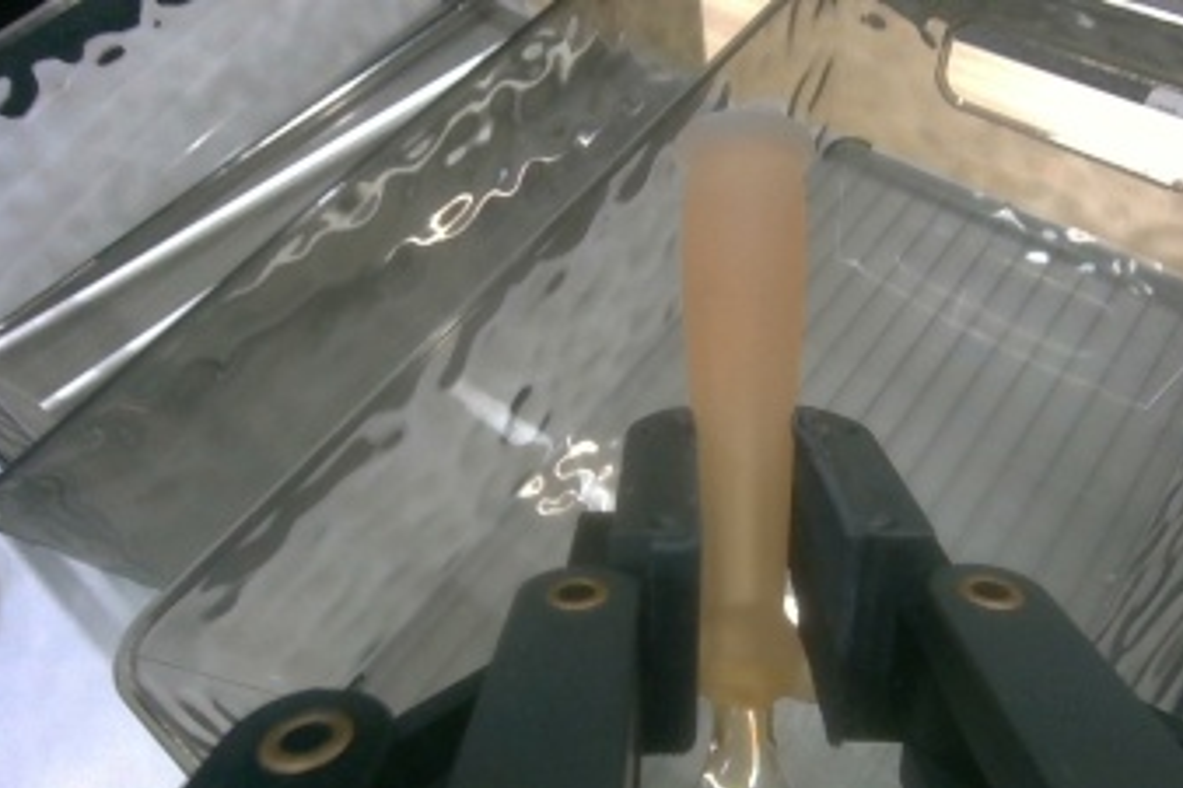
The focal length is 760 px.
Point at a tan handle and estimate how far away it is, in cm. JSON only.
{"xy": [743, 450], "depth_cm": 8.8}
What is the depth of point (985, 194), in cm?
26.3
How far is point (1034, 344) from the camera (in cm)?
23.4
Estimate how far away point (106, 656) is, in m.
0.22
